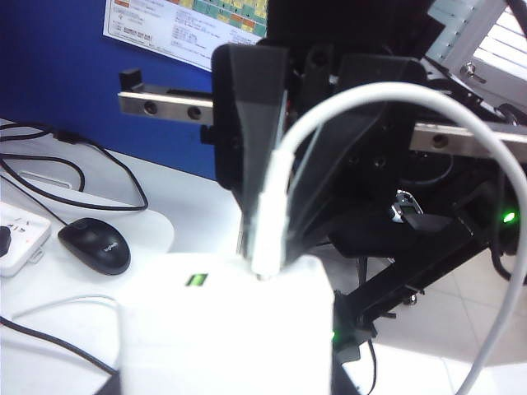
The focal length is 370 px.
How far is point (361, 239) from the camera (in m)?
1.34
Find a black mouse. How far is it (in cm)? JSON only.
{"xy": [94, 244], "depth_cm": 51.7}
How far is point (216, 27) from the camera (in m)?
0.61
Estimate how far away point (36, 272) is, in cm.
49.7
